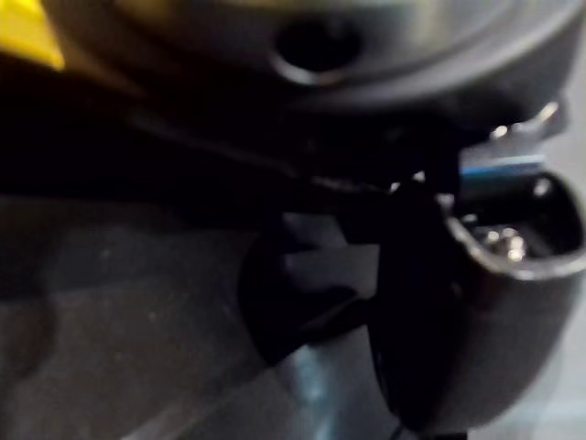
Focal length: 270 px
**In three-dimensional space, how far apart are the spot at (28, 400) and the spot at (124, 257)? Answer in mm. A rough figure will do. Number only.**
43

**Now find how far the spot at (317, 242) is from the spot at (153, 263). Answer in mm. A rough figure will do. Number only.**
60

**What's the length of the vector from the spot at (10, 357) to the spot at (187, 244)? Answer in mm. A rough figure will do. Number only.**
53

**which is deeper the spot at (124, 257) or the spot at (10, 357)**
spot at (124, 257)

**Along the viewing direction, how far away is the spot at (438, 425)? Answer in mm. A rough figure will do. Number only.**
65

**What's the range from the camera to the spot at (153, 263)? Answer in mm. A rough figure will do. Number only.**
93

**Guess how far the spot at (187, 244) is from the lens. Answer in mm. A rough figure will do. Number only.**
99

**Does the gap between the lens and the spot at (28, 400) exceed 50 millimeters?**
Yes.

